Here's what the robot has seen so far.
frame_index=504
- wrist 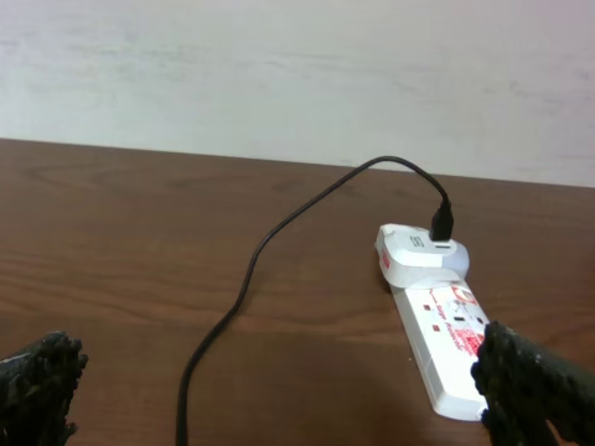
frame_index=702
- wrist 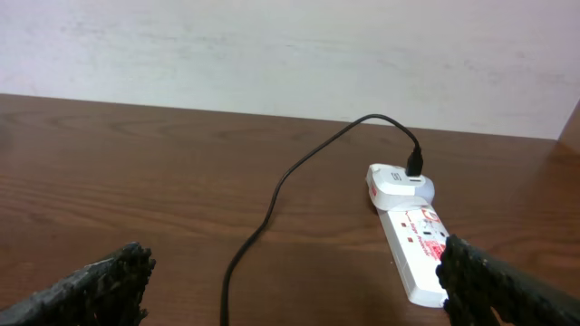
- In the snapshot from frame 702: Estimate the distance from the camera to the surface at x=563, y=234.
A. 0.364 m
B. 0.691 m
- A
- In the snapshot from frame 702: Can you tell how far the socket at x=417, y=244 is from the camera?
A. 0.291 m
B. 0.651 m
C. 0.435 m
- A
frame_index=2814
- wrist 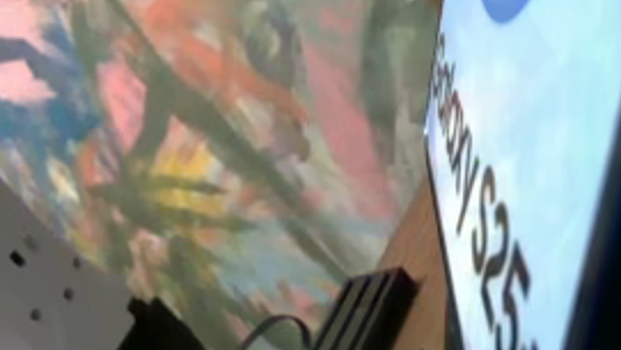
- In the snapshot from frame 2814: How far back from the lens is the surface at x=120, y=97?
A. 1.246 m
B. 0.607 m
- A
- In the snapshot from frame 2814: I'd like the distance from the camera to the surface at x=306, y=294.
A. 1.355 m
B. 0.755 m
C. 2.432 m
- A
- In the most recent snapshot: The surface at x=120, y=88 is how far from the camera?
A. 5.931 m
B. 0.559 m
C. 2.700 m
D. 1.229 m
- D
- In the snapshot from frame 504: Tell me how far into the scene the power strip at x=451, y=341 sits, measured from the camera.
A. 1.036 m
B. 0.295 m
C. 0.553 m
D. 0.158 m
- B
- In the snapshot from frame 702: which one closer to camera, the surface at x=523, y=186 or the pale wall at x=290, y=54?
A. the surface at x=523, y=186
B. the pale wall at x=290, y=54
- A
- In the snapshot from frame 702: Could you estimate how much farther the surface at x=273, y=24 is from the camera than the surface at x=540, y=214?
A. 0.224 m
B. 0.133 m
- B
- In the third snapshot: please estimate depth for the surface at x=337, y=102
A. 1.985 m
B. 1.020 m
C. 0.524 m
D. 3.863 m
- B
